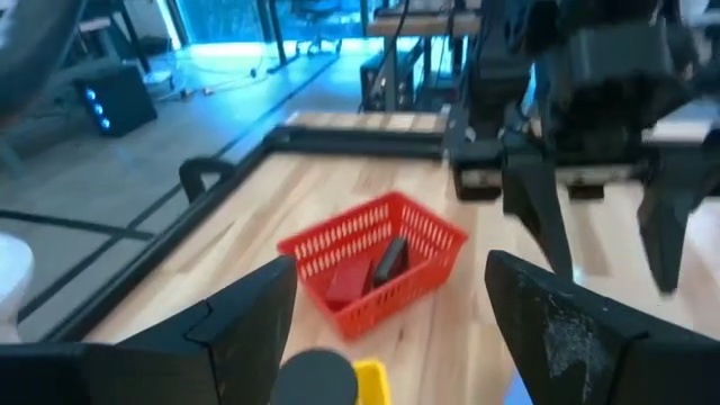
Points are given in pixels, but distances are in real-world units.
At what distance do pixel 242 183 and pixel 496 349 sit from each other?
17.05 inches

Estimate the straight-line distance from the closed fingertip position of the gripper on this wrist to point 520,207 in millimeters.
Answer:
170

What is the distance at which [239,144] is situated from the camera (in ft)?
9.22

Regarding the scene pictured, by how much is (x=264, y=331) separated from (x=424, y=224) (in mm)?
316

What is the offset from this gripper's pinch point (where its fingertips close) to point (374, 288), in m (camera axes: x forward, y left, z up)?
(0.255, -0.002, -0.063)

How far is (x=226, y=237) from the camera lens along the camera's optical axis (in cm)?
46.4

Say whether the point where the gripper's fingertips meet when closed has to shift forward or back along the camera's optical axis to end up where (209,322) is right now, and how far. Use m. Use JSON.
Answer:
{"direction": "back", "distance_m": 0.046}

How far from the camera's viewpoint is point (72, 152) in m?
2.96

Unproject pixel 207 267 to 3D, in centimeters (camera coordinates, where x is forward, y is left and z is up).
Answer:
(42.2, 18.0, -7.1)

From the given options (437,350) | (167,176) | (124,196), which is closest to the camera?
(437,350)

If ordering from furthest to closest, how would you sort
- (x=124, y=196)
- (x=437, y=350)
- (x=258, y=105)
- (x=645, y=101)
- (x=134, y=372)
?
(x=258, y=105) > (x=124, y=196) > (x=437, y=350) > (x=645, y=101) > (x=134, y=372)

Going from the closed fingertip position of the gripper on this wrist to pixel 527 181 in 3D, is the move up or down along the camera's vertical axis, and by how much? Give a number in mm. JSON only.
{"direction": "up", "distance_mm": 34}

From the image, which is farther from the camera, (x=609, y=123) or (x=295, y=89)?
(x=295, y=89)

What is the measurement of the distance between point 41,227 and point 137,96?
160.6 cm

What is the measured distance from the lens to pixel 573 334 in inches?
2.72

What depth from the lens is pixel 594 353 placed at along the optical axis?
2.51 inches

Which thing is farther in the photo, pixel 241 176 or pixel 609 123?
pixel 241 176

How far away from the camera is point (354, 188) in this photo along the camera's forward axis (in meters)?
0.53

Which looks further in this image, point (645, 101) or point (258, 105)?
point (258, 105)

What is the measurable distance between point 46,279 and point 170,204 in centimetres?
68.4

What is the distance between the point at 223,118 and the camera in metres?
3.31

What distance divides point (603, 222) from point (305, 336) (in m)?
0.36

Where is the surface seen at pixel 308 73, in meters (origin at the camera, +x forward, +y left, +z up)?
(4.237, 0.625, 1.542)

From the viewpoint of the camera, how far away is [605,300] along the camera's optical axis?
0.07 m

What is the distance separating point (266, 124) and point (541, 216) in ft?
10.17

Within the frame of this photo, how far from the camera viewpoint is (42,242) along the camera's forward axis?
6.434 ft

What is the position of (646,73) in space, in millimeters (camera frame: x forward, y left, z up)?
(184, -145, 68)
